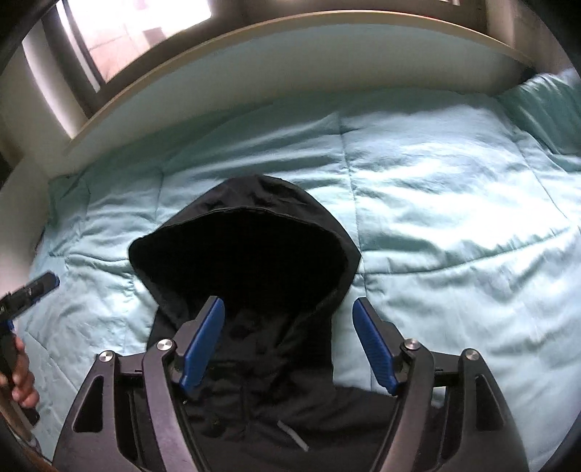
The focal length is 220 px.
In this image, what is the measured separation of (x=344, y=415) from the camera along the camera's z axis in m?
0.15

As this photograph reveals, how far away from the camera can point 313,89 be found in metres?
0.36

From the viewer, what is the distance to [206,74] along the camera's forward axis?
1.054 feet

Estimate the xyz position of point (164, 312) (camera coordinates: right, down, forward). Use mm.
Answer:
(-147, 86, 224)

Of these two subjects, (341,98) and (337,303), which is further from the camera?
(341,98)

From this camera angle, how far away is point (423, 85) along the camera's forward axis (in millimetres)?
308

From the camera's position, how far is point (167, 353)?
2.61 inches

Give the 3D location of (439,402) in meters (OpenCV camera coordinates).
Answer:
(0.159, 0.172, 0.147)

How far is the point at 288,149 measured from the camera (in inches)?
13.55

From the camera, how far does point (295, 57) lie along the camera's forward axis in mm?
301

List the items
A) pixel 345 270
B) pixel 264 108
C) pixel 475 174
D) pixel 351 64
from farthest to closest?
pixel 264 108 → pixel 351 64 → pixel 475 174 → pixel 345 270

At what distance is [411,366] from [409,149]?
0.33m

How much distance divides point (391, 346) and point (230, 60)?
46.0 centimetres

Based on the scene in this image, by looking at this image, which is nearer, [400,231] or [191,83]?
[400,231]

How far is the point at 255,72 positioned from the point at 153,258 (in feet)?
1.19

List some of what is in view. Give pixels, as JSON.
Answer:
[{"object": "matching pillow", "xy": [545, 105]}]

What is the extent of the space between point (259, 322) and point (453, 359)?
181mm

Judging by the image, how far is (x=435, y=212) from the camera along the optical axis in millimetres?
248
